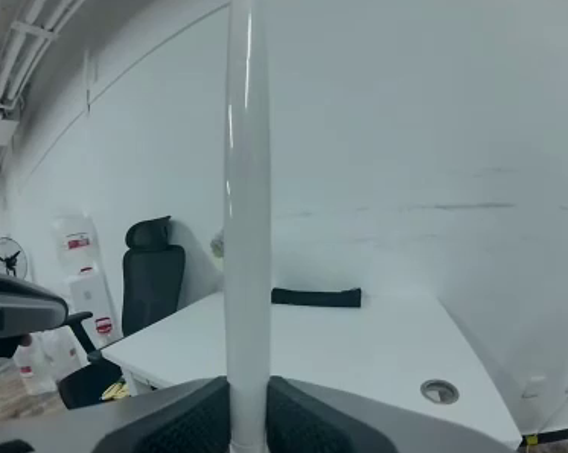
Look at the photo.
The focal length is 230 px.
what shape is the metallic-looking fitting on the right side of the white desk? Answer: round, like a ring
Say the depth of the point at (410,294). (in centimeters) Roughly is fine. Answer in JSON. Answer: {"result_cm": 72}
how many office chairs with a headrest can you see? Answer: there's just one office chair with a headrest.
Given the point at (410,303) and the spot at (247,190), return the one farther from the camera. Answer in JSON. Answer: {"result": "point at (410,303)"}
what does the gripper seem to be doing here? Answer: holding a long white pole
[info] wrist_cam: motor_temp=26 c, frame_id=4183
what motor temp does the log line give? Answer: the log gives a motor temp of 26 c.
